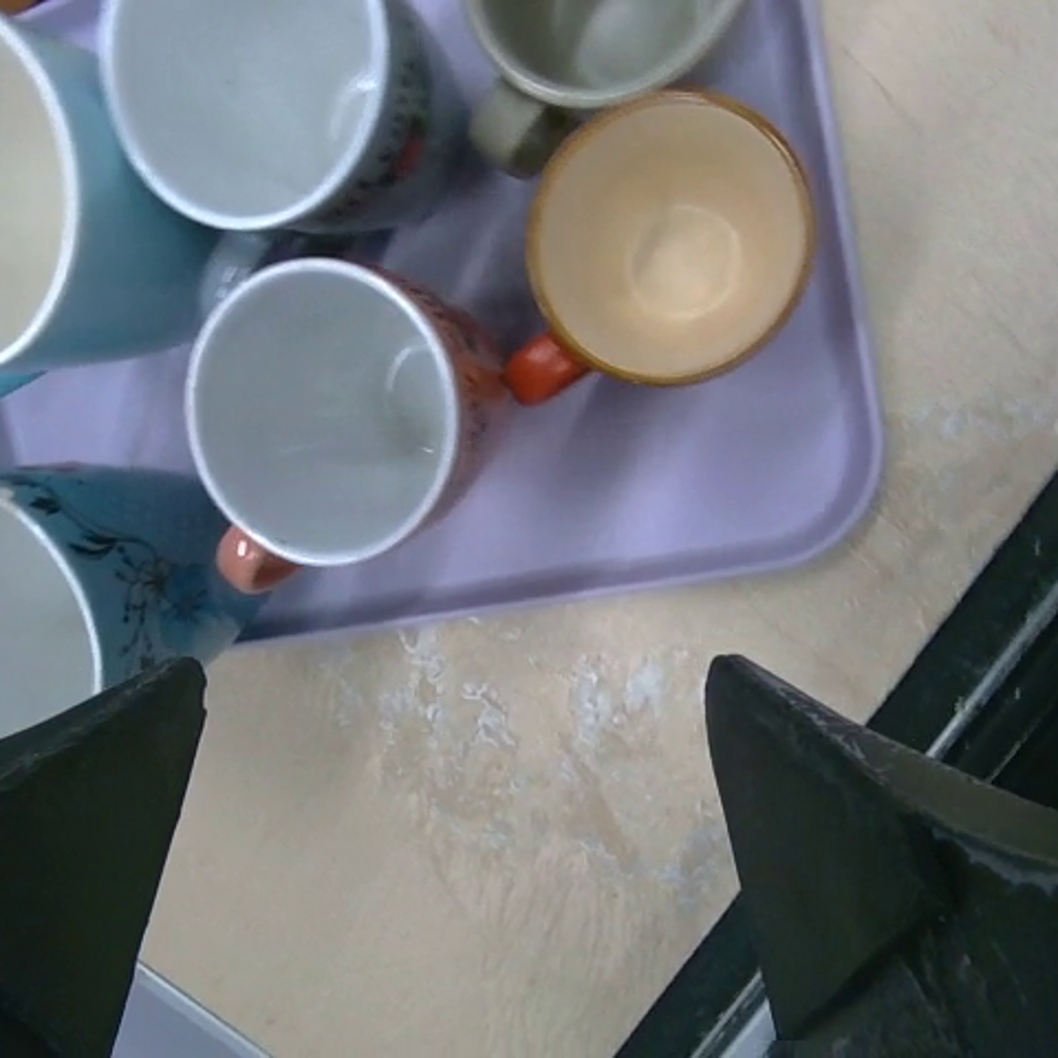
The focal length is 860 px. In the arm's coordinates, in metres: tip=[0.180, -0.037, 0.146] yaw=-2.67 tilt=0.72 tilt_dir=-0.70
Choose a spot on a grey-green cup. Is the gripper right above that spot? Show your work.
Grey-green cup: pixel (600, 40)
Going straight down, the gripper lands at: (604, 545)
Offset right in the picture: about -0.004 m
Offset up in the picture: about 0.147 m
Picture right, in the arm's axes = (cos(yaw), sin(yaw)) = (cos(-2.67), sin(-2.67)) = (-0.891, -0.454)
Picture up, in the arm's axes = (-sin(yaw), cos(yaw)) = (0.454, -0.891)
Move = offset right * picture right + offset up * picture up = -0.004 * (-0.891, -0.454) + 0.147 * (0.454, -0.891) = (0.070, -0.129) m
Goal = tip + move = (0.180, -0.037) + (0.070, -0.129) = (0.250, -0.166) m
Length of the move = sqrt(0.070^2 + (-0.129)^2) = 0.147 m
Lined up (within 0.02 m)? 0.147 >= 0.02, so no
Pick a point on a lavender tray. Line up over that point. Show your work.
Lavender tray: pixel (710, 474)
Going straight down, the gripper lands at: (604, 545)
Offset right in the picture: about 0.031 m
Offset up in the picture: about 0.024 m
Picture right, in the arm's axes = (cos(yaw), sin(yaw)) = (cos(-2.67), sin(-2.67)) = (-0.891, -0.454)
Picture up, in the arm's axes = (-sin(yaw), cos(yaw)) = (0.454, -0.891)
Move = offset right * picture right + offset up * picture up = 0.031 * (-0.891, -0.454) + 0.024 * (0.454, -0.891) = (-0.017, -0.035) m
Goal = tip + move = (0.180, -0.037) + (-0.017, -0.035) = (0.163, -0.072) m
Length of the move = sqrt((-0.017)^2 + (-0.035)^2) = 0.039 m
Already lined up (within 0.02 m)? 0.039 >= 0.02, so no
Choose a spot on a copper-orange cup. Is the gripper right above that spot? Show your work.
Copper-orange cup: pixel (671, 232)
Going straight down, the gripper lands at: (604, 545)
Offset right in the picture: about 0.018 m
Offset up in the picture: about 0.093 m
Picture right, in the arm's axes = (cos(yaw), sin(yaw)) = (cos(-2.67), sin(-2.67)) = (-0.891, -0.454)
Picture up, in the arm's axes = (-sin(yaw), cos(yaw)) = (0.454, -0.891)
Move = offset right * picture right + offset up * picture up = 0.018 * (-0.891, -0.454) + 0.093 * (0.454, -0.891) = (0.026, -0.091) m
Goal = tip + move = (0.180, -0.037) + (0.026, -0.091) = (0.206, -0.128) m
Length of the move = sqrt(0.026^2 + (-0.091)^2) = 0.095 m
Lined up (within 0.02 m)? 0.095 >= 0.02, so no
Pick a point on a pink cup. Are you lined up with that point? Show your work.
Pink cup: pixel (325, 408)
Going straight down, the gripper lands at: (604, 545)
Offset right in the picture: about -0.070 m
Offset up in the picture: about 0.043 m
Picture right, in the arm's axes = (cos(yaw), sin(yaw)) = (cos(-2.67), sin(-2.67)) = (-0.891, -0.454)
Picture up, in the arm's axes = (-sin(yaw), cos(yaw)) = (0.454, -0.891)
Move = offset right * picture right + offset up * picture up = -0.070 * (-0.891, -0.454) + 0.043 * (0.454, -0.891) = (0.082, -0.007) m
Goal = tip + move = (0.180, -0.037) + (0.082, -0.007) = (0.262, -0.044) m
Length of the move = sqrt(0.082^2 + (-0.007)^2) = 0.082 m
Lined up (within 0.02 m)? 0.082 >= 0.02, so no
